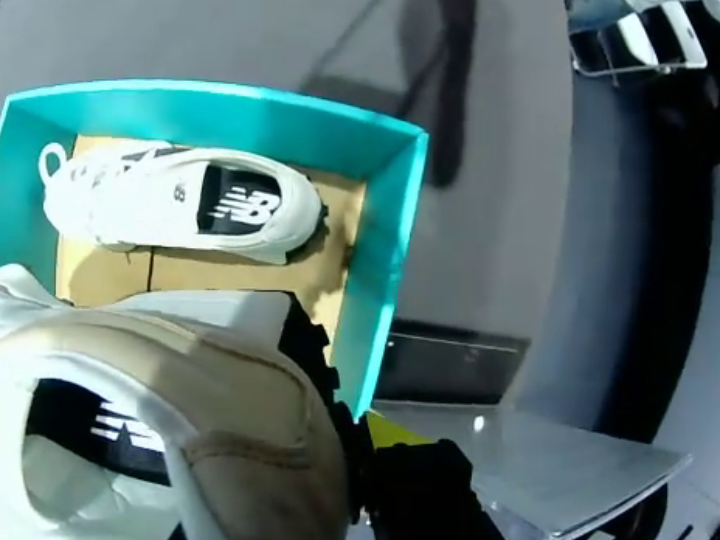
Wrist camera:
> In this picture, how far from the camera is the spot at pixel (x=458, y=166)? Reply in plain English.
360 millimetres.
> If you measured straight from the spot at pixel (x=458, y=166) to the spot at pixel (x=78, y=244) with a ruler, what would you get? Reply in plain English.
approx 453 millimetres
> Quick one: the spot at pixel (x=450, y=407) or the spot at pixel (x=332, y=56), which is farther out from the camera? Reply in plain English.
My answer is the spot at pixel (x=450, y=407).
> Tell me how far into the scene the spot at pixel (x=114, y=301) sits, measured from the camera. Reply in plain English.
It's 292 millimetres away.
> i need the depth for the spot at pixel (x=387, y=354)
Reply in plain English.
Depth: 369 millimetres.
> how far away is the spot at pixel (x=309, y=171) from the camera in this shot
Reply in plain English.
It's roughly 321 millimetres from the lens.
